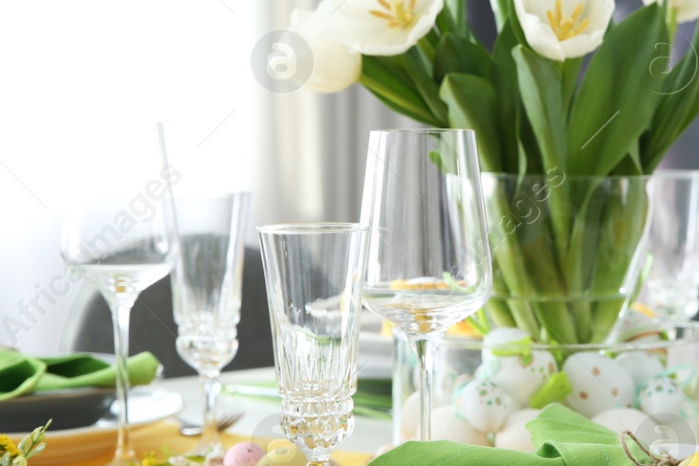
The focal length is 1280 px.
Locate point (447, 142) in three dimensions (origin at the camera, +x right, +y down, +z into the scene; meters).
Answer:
(0.08, -0.07, 1.01)

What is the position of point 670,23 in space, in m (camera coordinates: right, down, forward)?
(0.33, -0.21, 1.29)

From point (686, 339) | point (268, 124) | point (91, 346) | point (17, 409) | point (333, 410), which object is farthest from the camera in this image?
point (268, 124)

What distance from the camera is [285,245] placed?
875 millimetres

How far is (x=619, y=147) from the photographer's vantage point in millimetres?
1257

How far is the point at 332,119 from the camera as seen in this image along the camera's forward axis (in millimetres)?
3861

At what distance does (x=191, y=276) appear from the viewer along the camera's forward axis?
128 centimetres

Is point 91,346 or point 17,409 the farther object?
point 91,346

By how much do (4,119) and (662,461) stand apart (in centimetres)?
256

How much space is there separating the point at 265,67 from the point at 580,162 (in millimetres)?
2462

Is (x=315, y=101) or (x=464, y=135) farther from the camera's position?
(x=315, y=101)

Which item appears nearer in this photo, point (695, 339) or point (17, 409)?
point (695, 339)

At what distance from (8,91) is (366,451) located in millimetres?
2030

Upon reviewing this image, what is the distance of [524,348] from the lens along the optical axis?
1.12 m

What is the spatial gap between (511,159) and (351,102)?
271 centimetres

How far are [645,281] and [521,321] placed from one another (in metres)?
0.22

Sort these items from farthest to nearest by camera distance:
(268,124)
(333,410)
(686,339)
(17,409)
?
(268,124) → (17,409) → (686,339) → (333,410)

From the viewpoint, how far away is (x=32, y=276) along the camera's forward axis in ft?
10.8

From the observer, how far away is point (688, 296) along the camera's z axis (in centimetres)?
154

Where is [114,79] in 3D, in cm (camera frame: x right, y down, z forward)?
(-59, -39, 334)

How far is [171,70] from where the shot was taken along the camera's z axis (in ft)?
11.3

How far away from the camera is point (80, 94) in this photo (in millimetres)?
3267

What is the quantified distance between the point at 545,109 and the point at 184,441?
1.86 ft
